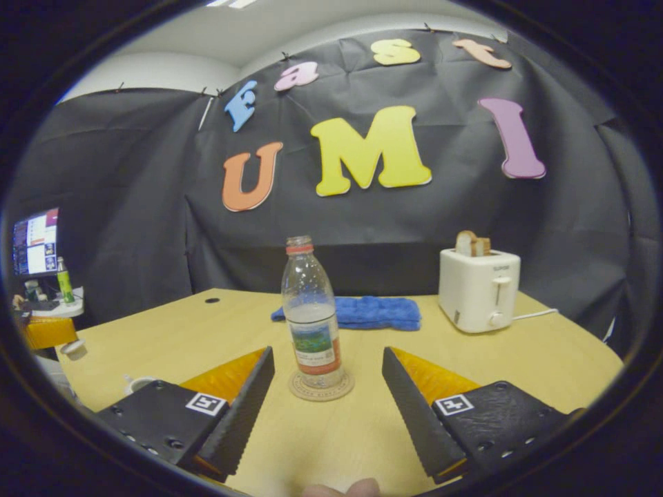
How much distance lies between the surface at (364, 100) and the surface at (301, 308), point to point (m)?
0.780 m.
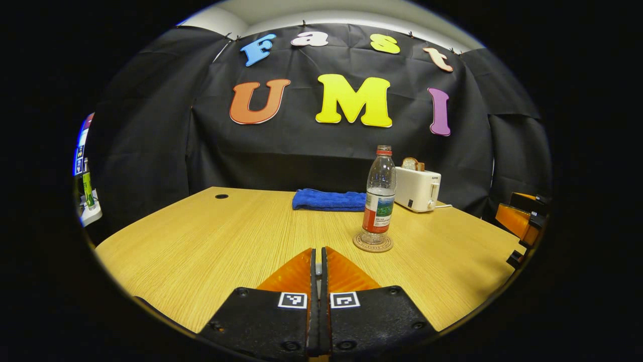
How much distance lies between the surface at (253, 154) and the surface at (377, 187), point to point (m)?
0.574 m.
